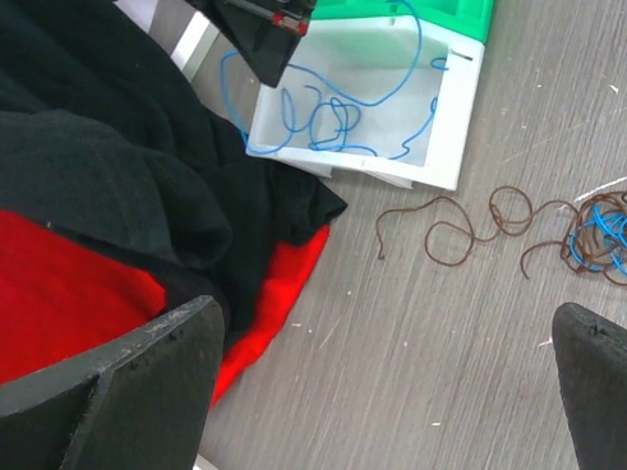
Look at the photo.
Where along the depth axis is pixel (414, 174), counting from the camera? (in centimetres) 41.5
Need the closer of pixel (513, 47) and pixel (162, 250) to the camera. pixel (162, 250)
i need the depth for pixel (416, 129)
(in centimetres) 48.0
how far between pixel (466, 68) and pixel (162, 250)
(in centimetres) 26.9
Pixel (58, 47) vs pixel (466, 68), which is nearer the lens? pixel (466, 68)
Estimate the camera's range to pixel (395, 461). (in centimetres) 45.3
